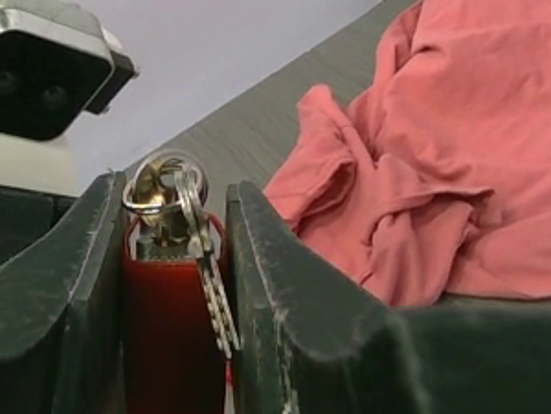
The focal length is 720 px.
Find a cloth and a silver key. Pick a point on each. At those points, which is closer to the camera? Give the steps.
Cloth: at (540, 144), depth ~ 56.3 cm
Silver key: at (202, 251), depth ~ 11.7 cm
Comparison: 11.7 < 56.3
Closer: silver key
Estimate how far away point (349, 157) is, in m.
0.578
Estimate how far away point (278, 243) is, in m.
0.105
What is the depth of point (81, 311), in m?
0.083
